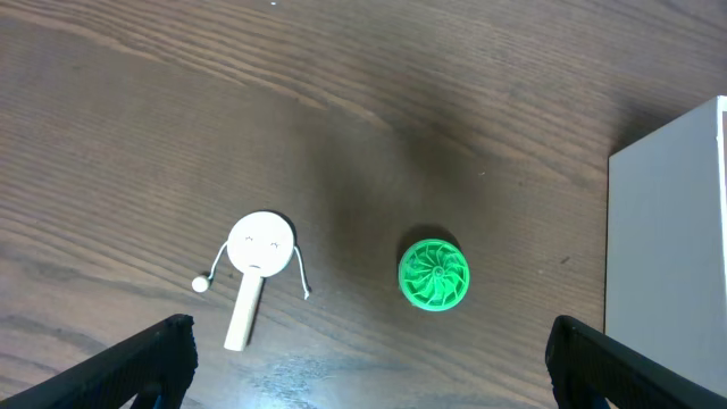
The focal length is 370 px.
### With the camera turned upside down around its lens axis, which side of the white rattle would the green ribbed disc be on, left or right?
left

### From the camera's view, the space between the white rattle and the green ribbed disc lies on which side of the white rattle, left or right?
right

